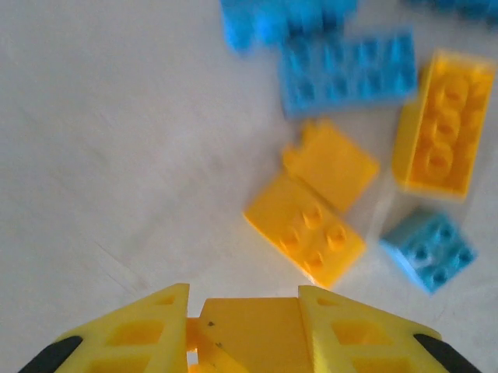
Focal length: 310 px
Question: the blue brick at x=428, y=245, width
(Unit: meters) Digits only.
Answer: 0.033

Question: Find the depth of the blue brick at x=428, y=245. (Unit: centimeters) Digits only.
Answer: 15.0

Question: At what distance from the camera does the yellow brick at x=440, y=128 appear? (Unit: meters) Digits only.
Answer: 0.148

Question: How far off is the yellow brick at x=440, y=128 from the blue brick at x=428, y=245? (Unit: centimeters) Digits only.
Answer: 5.8

